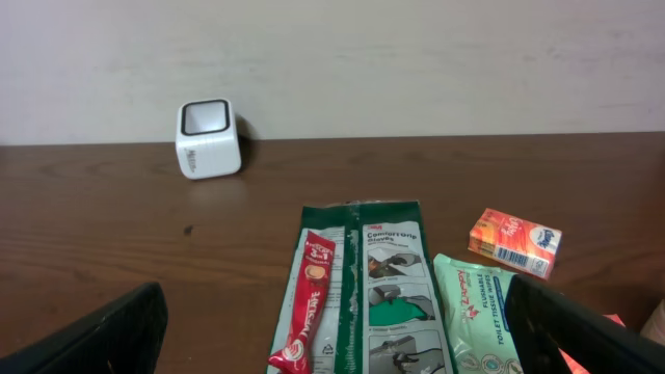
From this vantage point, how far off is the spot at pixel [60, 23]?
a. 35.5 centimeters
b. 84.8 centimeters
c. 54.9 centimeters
c.
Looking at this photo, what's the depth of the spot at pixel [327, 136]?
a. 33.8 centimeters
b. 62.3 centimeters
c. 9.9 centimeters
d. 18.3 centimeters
b.
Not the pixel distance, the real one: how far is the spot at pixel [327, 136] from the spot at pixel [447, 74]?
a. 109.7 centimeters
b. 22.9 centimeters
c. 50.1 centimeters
b.
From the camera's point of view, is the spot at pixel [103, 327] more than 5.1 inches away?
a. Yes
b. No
b.
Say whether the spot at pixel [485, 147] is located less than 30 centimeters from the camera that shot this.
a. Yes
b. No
b.
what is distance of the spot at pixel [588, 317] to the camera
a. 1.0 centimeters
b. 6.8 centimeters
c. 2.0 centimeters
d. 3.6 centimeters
b.
